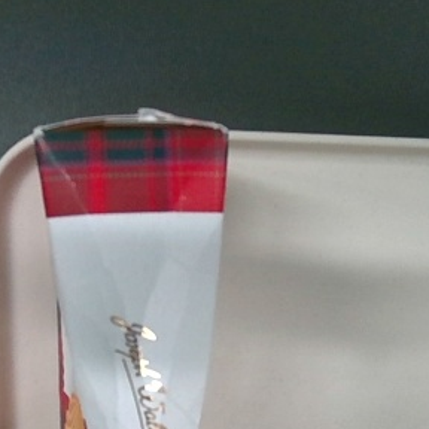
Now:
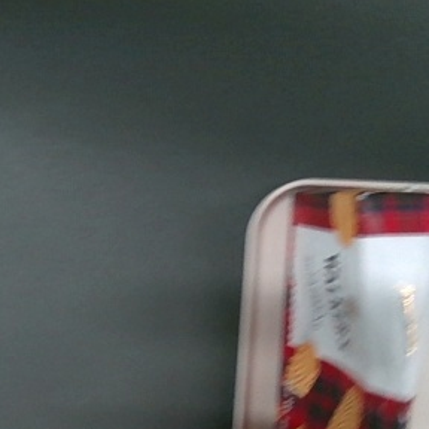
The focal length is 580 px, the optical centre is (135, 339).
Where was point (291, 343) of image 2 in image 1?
[65, 389]
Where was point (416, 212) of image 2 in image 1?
[155, 165]
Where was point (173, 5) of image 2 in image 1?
out of view
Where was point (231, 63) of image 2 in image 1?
out of view
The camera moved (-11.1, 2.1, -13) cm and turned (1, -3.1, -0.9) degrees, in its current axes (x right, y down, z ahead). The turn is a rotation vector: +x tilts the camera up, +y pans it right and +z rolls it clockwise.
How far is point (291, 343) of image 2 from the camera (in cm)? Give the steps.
Match in image 1: (65, 389)
Lens distortion: small
Corrected for the turn = (65, 389) rotated by (-1, 3.1, 0.9) degrees = (96, 398)
Parallax in x = 96 - 291 = -195 px
Pixels from centre = 96 - 135 = -39 px
Depth = (focal length * move right - pixels from centre * move ahead) / parallax = (580 * (-11.1) - (-39) * (-13)) / (-195) = (-6438 - 507) / (-195) = -6945 / (-195) = 35.6 cm
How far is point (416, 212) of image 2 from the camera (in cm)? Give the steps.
Match in image 1: (155, 165)
Lens distortion: small
Corrected for the turn = (155, 165) rotated by (-1, 3.1, 0.9) degrees = (189, 176)
Parallax in x = 189 - 416 = -227 px
Pixels from centre = 189 - 135 = 54 px
Depth = (focal length * move right - pixels from centre * move ahead) / parallax = (580 * (-11.1) - 54 * (-13)) / (-227) = (-6438 - (-702)) / (-227) = -5736 / (-227) = 25.3 cm
